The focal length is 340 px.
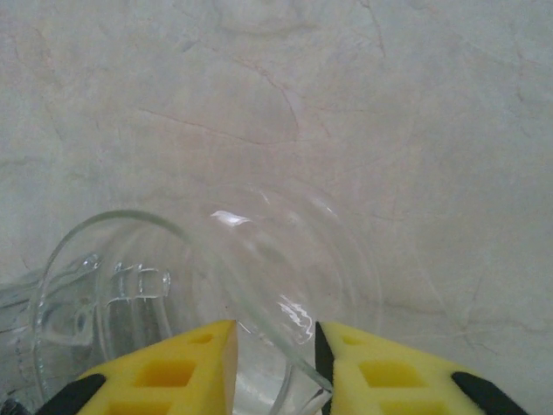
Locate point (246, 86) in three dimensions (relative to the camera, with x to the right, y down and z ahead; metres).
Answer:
(-0.017, -0.070, 0.197)

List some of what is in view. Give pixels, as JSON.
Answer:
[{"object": "clear glass vessel", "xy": [128, 304]}]

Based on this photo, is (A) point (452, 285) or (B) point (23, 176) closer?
(A) point (452, 285)

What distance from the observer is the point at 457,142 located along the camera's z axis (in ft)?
0.494

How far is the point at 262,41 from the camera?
19.6cm

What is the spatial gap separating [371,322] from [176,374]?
0.359 feet

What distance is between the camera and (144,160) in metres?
0.223

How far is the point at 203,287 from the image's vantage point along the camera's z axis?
186 mm

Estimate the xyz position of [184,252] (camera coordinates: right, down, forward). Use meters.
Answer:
(-0.052, 0.026, 0.193)

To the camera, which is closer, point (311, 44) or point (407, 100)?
point (407, 100)

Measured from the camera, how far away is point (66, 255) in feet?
0.747

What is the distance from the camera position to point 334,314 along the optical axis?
0.539 feet

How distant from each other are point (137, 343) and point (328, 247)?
115 millimetres

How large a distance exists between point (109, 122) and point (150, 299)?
0.430 ft

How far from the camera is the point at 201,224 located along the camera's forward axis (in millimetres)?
198

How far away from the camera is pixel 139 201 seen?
0.727ft

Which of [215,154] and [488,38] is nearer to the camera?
[488,38]

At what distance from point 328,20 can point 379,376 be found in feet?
0.569
